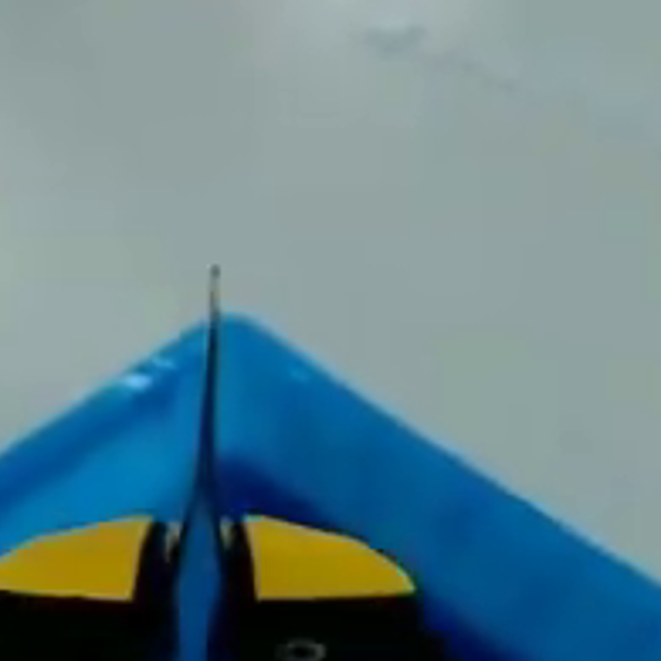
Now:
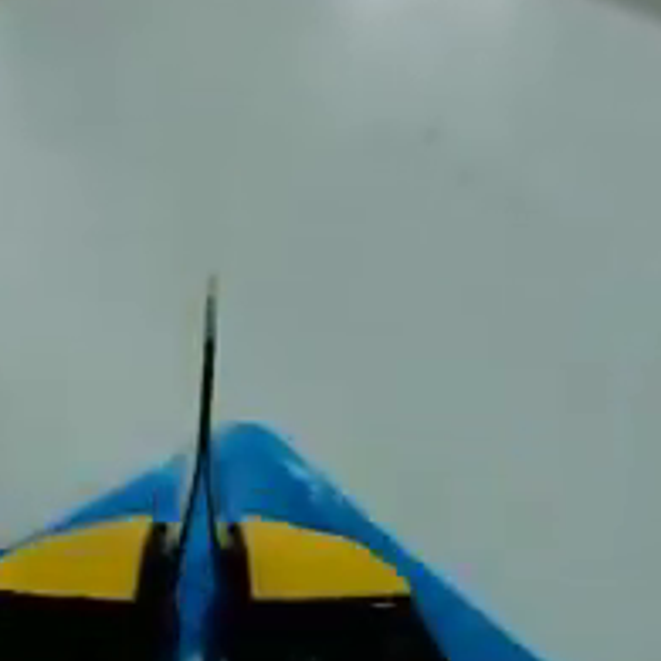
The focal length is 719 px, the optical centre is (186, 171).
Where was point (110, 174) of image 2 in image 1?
[97, 111]
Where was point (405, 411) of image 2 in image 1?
[429, 293]
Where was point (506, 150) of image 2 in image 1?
[490, 53]
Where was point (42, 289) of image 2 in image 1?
[42, 221]
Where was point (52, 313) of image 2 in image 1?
[55, 241]
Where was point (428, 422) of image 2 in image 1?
[455, 300]
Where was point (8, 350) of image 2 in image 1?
[14, 281]
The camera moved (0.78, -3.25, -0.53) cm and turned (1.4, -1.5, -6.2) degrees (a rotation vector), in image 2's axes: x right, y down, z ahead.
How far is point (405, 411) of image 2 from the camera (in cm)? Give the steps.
Match in image 1: (429, 293)
Lens distortion: too large to triangulate
Depth by eye ≈ 27.2 cm
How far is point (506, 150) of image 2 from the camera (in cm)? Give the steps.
Match in image 1: (490, 53)
Lens distortion: too large to triangulate
Depth by eye ≈ 46.3 cm
